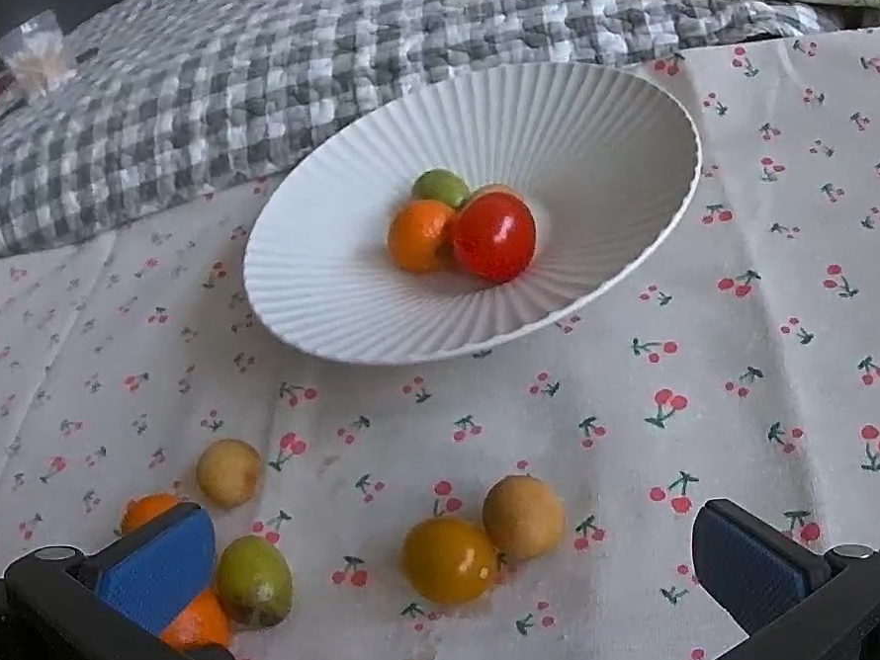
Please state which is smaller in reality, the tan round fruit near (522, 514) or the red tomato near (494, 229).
tan round fruit

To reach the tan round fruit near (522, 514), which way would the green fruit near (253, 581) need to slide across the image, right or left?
right

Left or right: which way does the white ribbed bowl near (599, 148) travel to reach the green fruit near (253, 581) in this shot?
left

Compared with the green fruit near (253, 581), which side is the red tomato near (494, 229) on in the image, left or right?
right

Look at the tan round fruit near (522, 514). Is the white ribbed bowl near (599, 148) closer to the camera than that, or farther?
farther

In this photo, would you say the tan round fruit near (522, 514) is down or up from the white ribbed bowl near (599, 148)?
down

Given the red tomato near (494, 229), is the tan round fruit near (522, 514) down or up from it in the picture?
down

